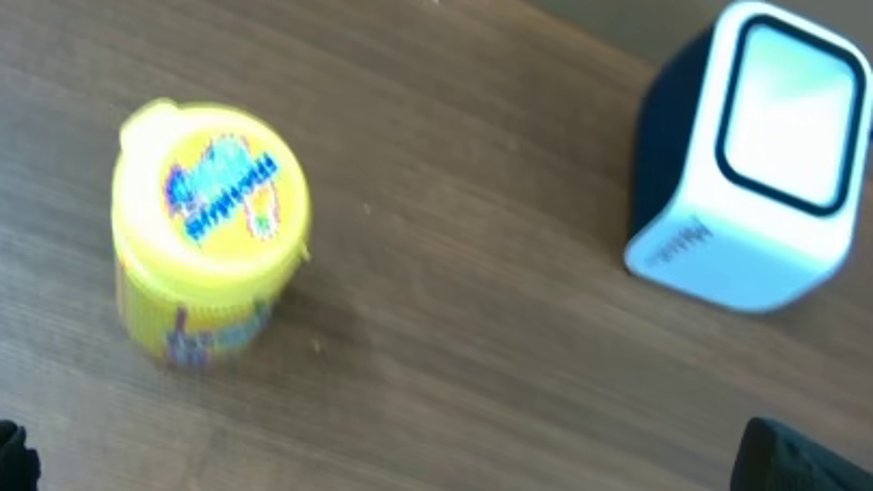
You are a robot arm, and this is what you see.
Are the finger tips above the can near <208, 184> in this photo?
No.
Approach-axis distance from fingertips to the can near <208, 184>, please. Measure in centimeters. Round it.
Approx. 10 centimeters.
